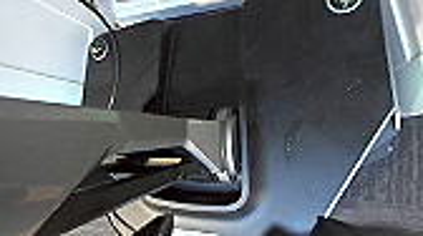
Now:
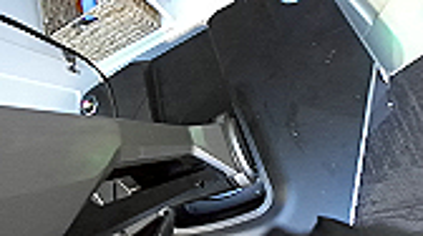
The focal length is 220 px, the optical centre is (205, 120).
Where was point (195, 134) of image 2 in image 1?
[192, 128]
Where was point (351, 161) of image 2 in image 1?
[330, 191]
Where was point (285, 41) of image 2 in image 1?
[315, 52]
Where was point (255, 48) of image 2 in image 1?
[282, 49]
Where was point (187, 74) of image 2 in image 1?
[205, 50]
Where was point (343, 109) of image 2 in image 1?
[344, 141]
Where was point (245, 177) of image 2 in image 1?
[227, 176]
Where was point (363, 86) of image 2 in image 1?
[373, 126]
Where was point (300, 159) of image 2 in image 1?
[285, 174]
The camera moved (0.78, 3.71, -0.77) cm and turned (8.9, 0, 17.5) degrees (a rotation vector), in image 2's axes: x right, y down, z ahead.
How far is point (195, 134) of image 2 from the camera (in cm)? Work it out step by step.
In image 1: (192, 128)
Lens distortion: small
Without the rotation = (192, 128) rotated by (-8.9, 0, -17.5) degrees = (200, 166)
Shift in y = 166 − 134 = 32 px
Pixels from centre = 166 − 120 = 46 px
Depth = (focal length × move down − pixels from centre × move ahead) / shift = (220 × 3.71 − 46 × (-0.77)) / 32 = (816.2 − (-35.42)) / 32 = 851.62 / 32 = 26.6 cm
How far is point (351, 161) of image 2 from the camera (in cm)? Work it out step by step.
In image 1: (330, 191)
Lens distortion: small
Without the rotation = (330, 191) rotated by (-8.9, 0, -17.5) degrees = (358, 186)
Shift in y = 186 − 161 = 25 px
Pixels from centre = 186 − 120 = 66 px
Depth = (focal length × move down − pixels from centre × move ahead) / shift = (220 × 3.71 − 66 × (-0.77)) / 25 = (816.2 − (-50.82)) / 25 = 867.02 / 25 = 34.7 cm
